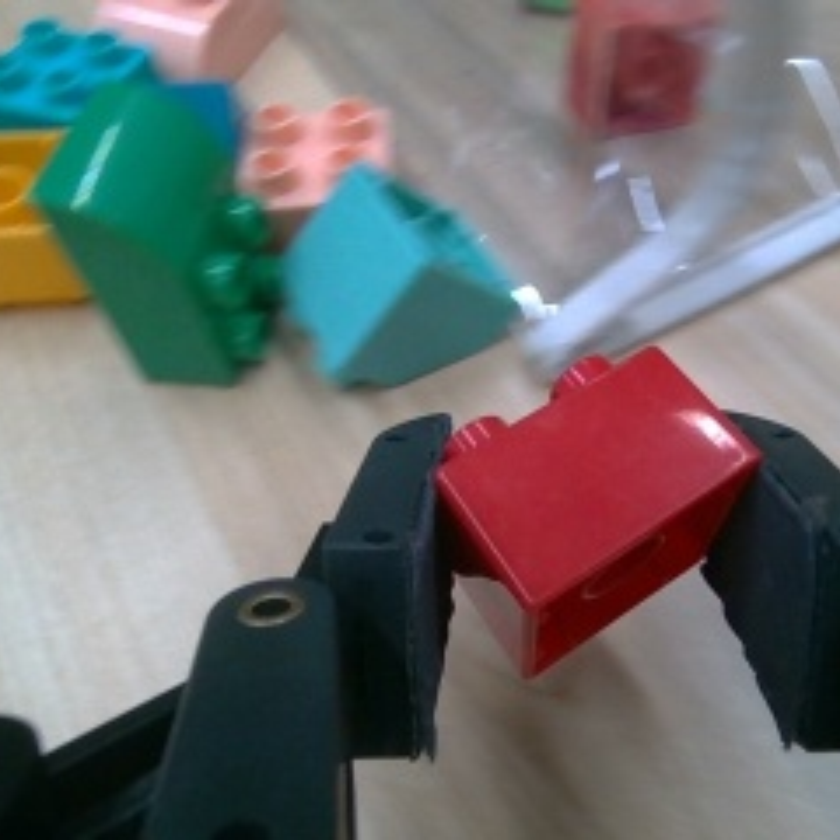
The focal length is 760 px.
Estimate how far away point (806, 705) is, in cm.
7.3
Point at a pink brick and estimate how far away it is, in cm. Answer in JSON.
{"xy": [302, 148], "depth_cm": 16.6}
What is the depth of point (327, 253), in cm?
14.6
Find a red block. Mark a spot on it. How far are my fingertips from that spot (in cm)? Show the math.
Where the fingertips would meet: at (581, 465), depth ≈ 11.2 cm
Red block: at (642, 40), depth ≈ 17.8 cm
Ahead = object depth − fingertip depth = 17.8 − 11.2 = 6.6 cm
Right of the fingertips ≈ 2.0 cm
Down from the fingertips ≈ -9.6 cm
Total distance = √(ahead² + right² + down²) = √(6.6² + 2.0² + (-9.6)²) = 11.8 cm
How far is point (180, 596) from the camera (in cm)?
13.1
